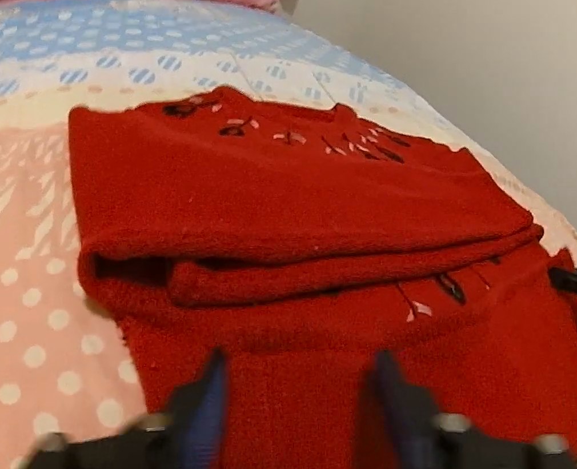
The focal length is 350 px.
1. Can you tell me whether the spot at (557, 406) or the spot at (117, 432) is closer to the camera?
The spot at (117, 432)
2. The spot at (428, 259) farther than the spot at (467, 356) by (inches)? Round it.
Around 2 inches
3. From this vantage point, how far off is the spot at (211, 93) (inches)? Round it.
Around 12 inches
